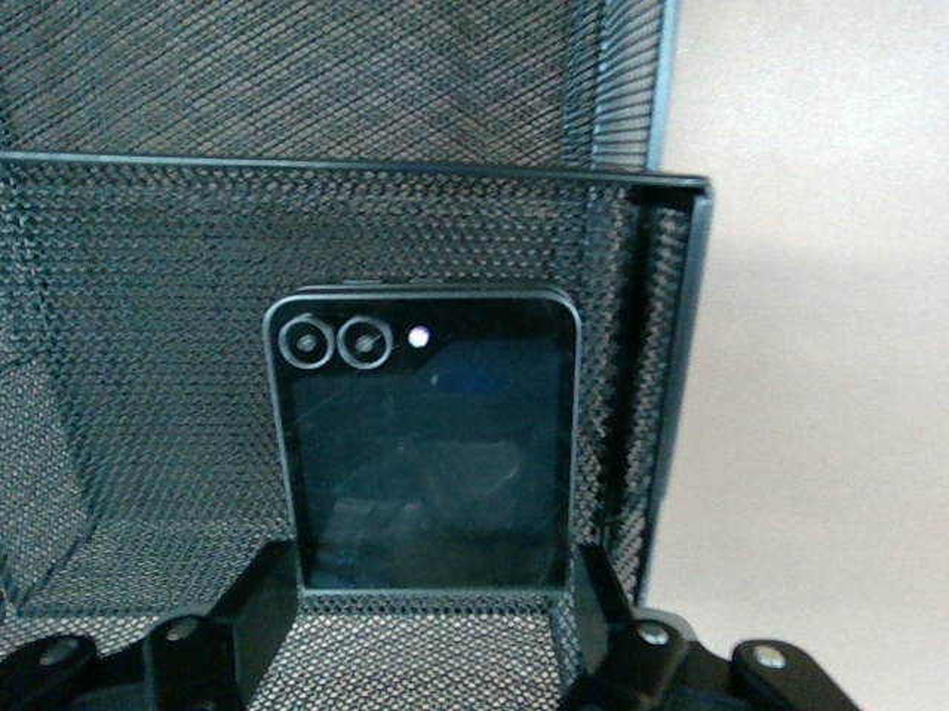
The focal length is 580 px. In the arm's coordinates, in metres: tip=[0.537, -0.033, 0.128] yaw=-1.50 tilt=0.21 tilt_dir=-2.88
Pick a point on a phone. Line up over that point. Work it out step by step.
Phone: at (426, 399)
Spot straight below the gripper: (440, 566)
Offset right in the picture ≈ -0.002 m
Offset up in the picture ≈ 0.057 m
Picture right, in the arm's axes = (cos(yaw), sin(yaw)) = (cos(-1.50), sin(-1.50)) = (0.071, -0.997)
Picture up, in the arm's axes = (-sin(yaw), cos(yaw)) = (0.997, 0.071)
Move = offset right · picture right + offset up · picture up = -0.002 · (0.071, -0.997) + 0.057 · (0.997, 0.071) = (0.057, 0.006) m
New position = tip + move = (0.537, -0.033) + (0.057, 0.006) = (0.594, -0.027) m
Length of the move = √(0.057² + 0.006²) = 0.057 m
Already lined up (within 0.02 m)? 0.057 ≥ 0.02, so no
